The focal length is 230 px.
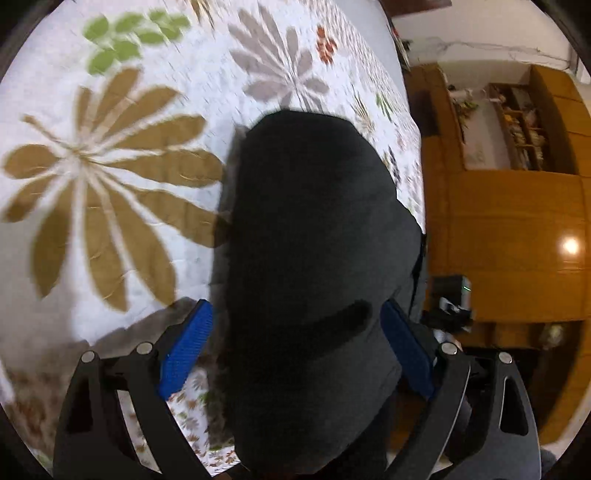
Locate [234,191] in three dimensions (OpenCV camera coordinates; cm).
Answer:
(-4.0, -3.3, 13.9)

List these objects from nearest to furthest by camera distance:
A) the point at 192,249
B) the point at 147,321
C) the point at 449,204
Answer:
the point at 147,321, the point at 192,249, the point at 449,204

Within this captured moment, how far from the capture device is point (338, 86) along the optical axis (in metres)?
0.26

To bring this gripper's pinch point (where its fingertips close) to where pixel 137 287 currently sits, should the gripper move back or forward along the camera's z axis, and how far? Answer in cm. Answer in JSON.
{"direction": "back", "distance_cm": 4.0}

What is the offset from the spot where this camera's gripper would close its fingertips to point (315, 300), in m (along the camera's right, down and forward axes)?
(0.010, -0.005, -0.017)

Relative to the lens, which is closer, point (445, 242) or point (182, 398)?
point (182, 398)

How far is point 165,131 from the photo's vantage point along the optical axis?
0.320ft

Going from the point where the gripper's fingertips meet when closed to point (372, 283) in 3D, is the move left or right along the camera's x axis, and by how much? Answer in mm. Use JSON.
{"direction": "right", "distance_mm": 45}

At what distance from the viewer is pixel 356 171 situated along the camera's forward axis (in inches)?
4.90

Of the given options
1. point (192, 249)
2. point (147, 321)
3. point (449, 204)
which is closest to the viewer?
point (147, 321)

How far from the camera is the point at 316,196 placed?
11.9 cm

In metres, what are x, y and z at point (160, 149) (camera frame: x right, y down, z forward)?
(-0.072, -0.049, 0.096)

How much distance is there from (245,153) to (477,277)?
1806 mm

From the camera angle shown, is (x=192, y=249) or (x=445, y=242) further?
(x=445, y=242)

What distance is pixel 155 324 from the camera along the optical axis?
0.319 feet

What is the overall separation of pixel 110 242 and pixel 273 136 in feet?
0.36

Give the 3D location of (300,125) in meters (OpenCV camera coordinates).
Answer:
(0.002, -0.075, 0.131)

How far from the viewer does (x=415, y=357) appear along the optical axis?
77mm

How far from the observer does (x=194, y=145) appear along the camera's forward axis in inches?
4.45

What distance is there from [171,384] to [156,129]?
0.397 ft

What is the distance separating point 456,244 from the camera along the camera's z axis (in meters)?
1.39

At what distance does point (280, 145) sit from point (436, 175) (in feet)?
5.92

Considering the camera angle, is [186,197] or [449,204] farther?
[449,204]

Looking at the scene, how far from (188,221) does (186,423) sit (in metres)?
0.13

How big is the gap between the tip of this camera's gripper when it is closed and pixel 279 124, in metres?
0.11

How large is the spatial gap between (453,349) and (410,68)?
2483 millimetres

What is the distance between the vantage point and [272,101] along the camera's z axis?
16.5 cm
